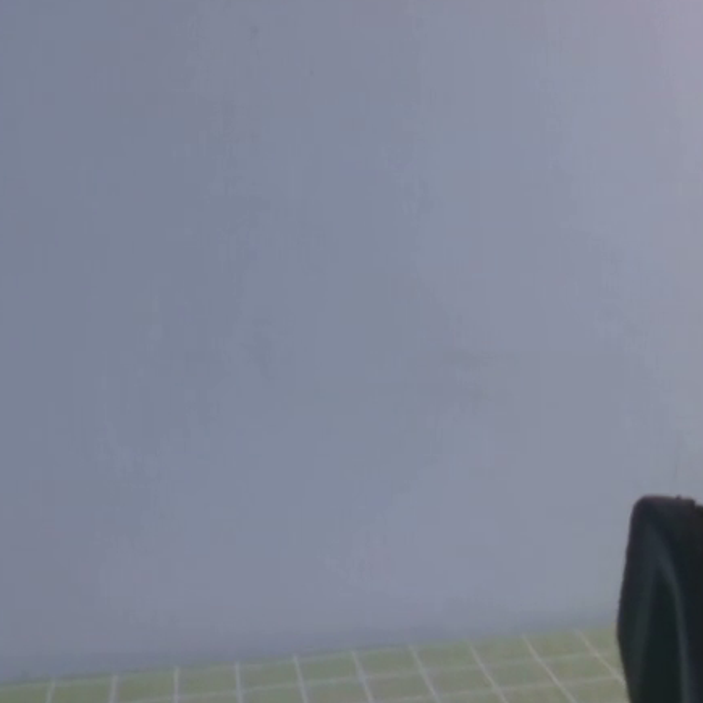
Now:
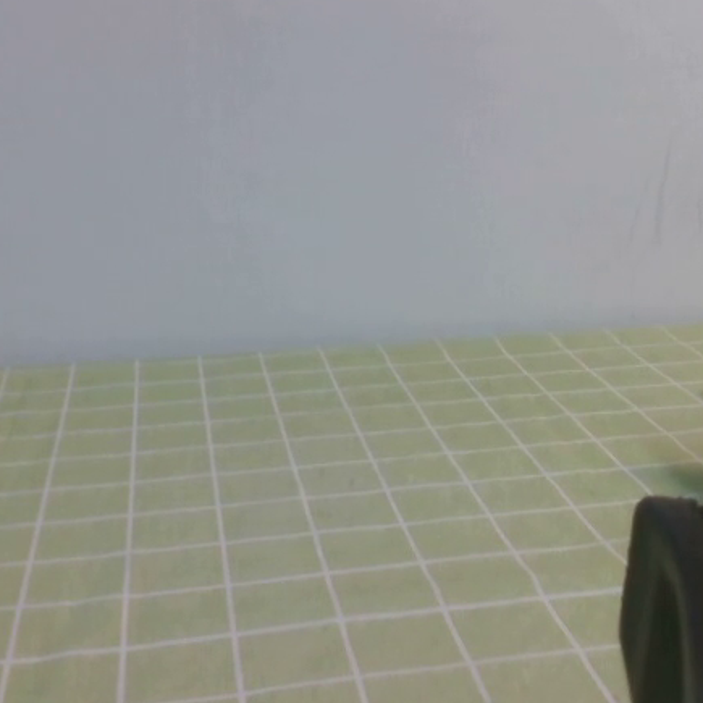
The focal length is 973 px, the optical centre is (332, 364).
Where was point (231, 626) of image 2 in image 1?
out of view
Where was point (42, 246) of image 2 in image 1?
[93, 567]
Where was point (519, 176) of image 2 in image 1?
[537, 487]
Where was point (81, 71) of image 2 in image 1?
[135, 413]
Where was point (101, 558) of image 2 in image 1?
out of view
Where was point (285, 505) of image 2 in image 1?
out of view
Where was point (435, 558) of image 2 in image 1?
out of view
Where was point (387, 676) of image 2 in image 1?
out of view
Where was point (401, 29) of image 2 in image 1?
[421, 365]
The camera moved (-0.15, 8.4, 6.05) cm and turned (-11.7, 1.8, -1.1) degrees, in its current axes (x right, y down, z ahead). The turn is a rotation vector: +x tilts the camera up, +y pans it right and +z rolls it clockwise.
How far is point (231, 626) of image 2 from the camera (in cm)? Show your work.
In image 1: out of view, so can't triangulate
Depth by eye ≈ 47.4 cm
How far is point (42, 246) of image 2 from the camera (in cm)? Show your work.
In image 1: (93, 567)
Lens distortion: small
Without the rotation = (93, 567) rotated by (11.7, -1.8, 1.1) degrees = (64, 361)
Parallax in y = 361 − 246 = 115 px
Pixels from centre = 361 − 364 = -3 px
Depth = (focal length × move down − pixels from centre × move ahead) / parallax = (973 × 8.4 − (-3) × 6.05) / 115 = (8173.2 − (-18.15)) / 115 = 8191.35 / 115 = 71.2 cm
